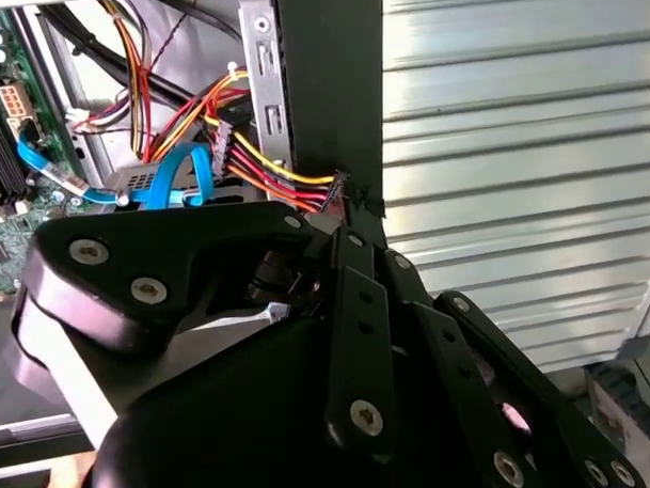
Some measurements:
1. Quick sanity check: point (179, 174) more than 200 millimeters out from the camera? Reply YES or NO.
YES
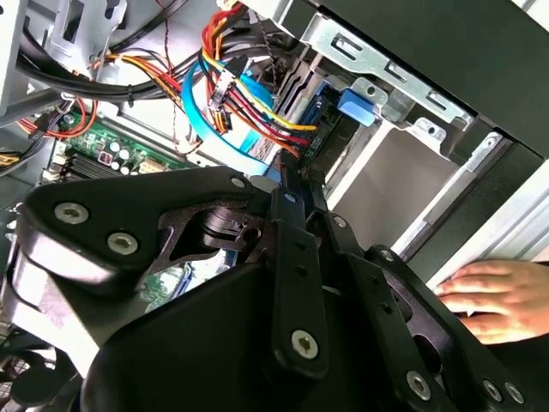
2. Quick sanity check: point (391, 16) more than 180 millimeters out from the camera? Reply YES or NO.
NO
